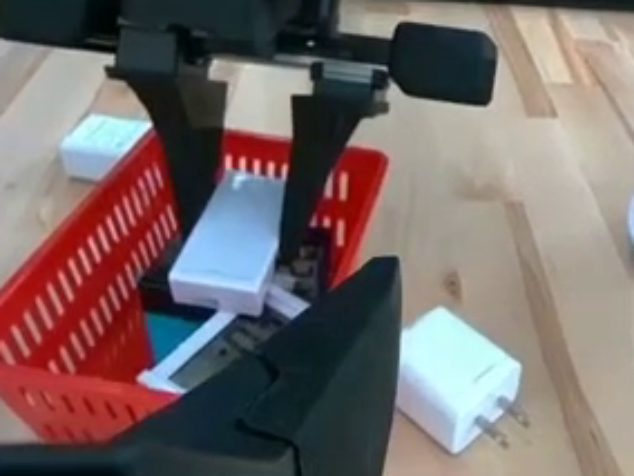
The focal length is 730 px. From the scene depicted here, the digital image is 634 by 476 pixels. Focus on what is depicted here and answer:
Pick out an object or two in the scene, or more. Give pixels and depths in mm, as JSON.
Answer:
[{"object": "block", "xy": [235, 244], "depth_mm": 303}]

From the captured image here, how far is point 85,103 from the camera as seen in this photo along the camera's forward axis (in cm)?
49.3

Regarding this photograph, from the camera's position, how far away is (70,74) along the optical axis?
523 millimetres

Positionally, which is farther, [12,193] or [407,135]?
[407,135]

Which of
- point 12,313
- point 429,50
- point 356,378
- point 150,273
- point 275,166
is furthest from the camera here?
point 275,166

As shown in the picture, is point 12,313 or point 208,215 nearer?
point 12,313

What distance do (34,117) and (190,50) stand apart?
0.759 feet

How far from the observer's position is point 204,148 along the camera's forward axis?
12.21 inches

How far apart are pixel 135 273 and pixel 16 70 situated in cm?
25.0

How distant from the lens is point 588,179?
1.392ft

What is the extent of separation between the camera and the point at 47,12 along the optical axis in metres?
0.28

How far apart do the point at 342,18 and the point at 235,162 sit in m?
0.28

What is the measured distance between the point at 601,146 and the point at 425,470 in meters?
0.27

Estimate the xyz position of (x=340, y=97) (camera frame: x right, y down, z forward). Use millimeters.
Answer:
(9, -52, 270)

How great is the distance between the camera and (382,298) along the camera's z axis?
9.2cm

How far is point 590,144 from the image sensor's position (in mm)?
454

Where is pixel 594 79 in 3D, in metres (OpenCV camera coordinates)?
(0.212, -0.121, 0.525)

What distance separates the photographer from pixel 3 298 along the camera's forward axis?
10.86 inches
